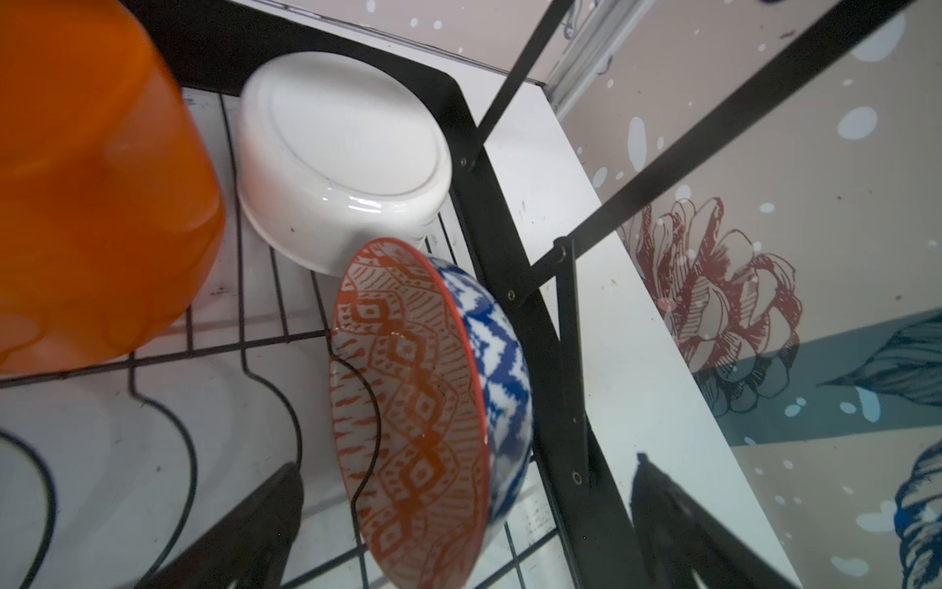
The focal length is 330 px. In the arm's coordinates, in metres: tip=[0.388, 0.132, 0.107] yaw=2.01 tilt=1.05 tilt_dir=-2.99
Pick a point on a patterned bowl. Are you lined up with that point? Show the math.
Patterned bowl: at (400, 301)
Spot straight below the gripper: (465, 478)
Gap right in the image: about -0.012 m
Gap up in the image: about 0.074 m
Image right, in the arm's axes = (cos(yaw), sin(yaw)) = (cos(2.01), sin(2.01)) = (-0.425, 0.905)
Image up, in the arm's axes = (-sin(yaw), cos(yaw)) = (-0.905, -0.425)
Move = gap right * image right + gap up * image up = -0.012 * (-0.425, 0.905) + 0.074 * (-0.905, -0.425) = (-0.062, -0.042) m
Target = tip + move = (0.388, 0.132) + (-0.062, -0.042) = (0.326, 0.090) m
Length of the move = sqrt((-0.062)^2 + (-0.042)^2) = 0.075 m
Lined up (within 0.02 m)? 0.075 >= 0.02, so no
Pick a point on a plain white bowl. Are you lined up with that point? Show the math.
Plain white bowl: at (345, 158)
Spot straight below the gripper: (465, 478)
Gap right in the image: about -0.050 m
Gap up in the image: about 0.121 m
Image right, in the arm's axes = (cos(yaw), sin(yaw)) = (cos(2.01), sin(2.01)) = (-0.425, 0.905)
Image up, in the arm's axes = (-sin(yaw), cos(yaw)) = (-0.905, -0.425)
Move = gap right * image right + gap up * image up = -0.050 * (-0.425, 0.905) + 0.121 * (-0.905, -0.425) = (-0.088, -0.097) m
Target = tip + move = (0.388, 0.132) + (-0.088, -0.097) = (0.300, 0.035) m
Length of the move = sqrt((-0.088)^2 + (-0.097)^2) = 0.131 m
Lined up (within 0.02 m)? 0.131 >= 0.02, so no
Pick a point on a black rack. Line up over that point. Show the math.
Black rack: at (214, 38)
Spot straight below the gripper: (465, 478)
Gap right in the image: about -0.127 m
Gap up in the image: about 0.197 m
Image right, in the arm's axes = (cos(yaw), sin(yaw)) = (cos(2.01), sin(2.01)) = (-0.425, 0.905)
Image up, in the arm's axes = (-sin(yaw), cos(yaw)) = (-0.905, -0.425)
Move = gap right * image right + gap up * image up = -0.127 * (-0.425, 0.905) + 0.197 * (-0.905, -0.425) = (-0.124, -0.199) m
Target = tip + move = (0.388, 0.132) + (-0.124, -0.199) = (0.264, -0.067) m
Length of the move = sqrt((-0.124)^2 + (-0.199)^2) = 0.234 m
Lined up already (within 0.02 m)? 0.234 >= 0.02, so no
